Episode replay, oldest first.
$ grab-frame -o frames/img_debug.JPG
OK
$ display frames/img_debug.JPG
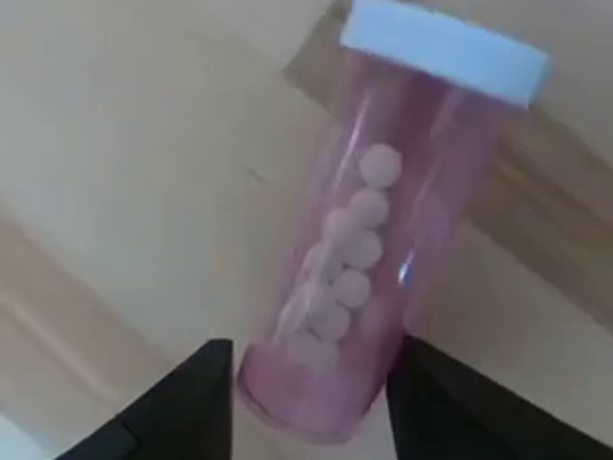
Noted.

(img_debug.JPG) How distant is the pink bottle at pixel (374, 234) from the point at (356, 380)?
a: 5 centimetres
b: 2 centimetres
b
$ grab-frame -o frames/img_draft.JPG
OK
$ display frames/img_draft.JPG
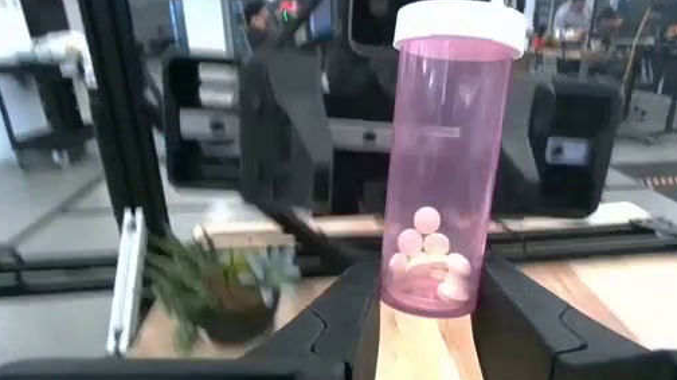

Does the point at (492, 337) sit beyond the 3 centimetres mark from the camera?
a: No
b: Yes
b
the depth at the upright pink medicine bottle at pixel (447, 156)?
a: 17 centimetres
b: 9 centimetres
b
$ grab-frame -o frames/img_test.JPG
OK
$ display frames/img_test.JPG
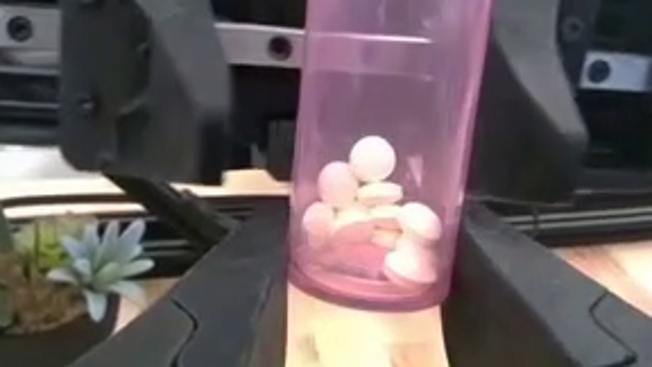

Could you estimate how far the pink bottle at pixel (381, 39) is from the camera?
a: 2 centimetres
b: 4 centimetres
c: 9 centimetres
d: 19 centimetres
c
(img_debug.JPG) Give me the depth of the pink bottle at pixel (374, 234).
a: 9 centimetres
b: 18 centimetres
a
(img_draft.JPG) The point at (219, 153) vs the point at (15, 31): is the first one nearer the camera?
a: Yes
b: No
a
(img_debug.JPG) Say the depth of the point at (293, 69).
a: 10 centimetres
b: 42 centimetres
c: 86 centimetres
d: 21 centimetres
a
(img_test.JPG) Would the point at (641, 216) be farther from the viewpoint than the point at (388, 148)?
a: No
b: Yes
b
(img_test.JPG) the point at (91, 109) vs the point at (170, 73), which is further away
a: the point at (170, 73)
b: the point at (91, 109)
b
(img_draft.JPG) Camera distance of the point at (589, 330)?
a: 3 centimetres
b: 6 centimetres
b
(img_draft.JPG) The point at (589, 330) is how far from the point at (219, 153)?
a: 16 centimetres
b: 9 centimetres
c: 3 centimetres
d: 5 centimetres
a
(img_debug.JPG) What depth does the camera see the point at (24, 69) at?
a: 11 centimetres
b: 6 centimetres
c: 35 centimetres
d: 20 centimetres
a
